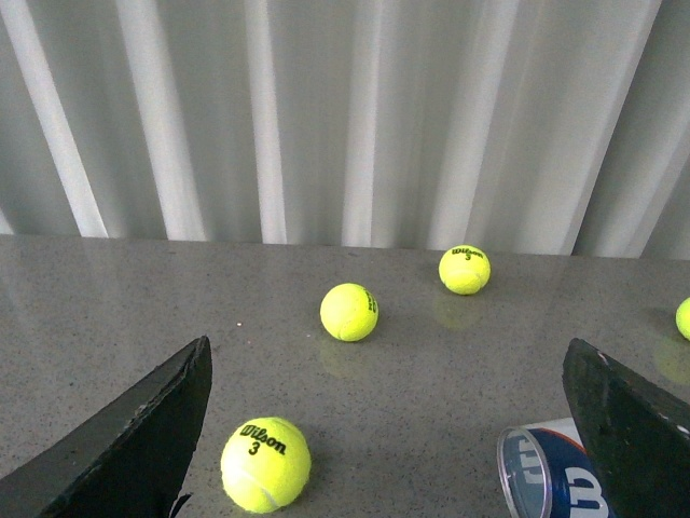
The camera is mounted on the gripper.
In the wrist camera image, the vertical offset of the can from the gripper's pointing line is twenty-one centimetres down.
From the hand's current position, the can is to the right.
To bring the jaws onto the ball located at (266,459) vertically in the wrist view, the gripper should travel twenty centimetres down.
The image puts the ball located at (266,459) at a depth of thirty centimetres.
Horizontally, the ball located at (266,459) is offset from the gripper to the left.
Along the gripper's pointing direction, the can lies ahead of the fingertips by eleven centimetres.
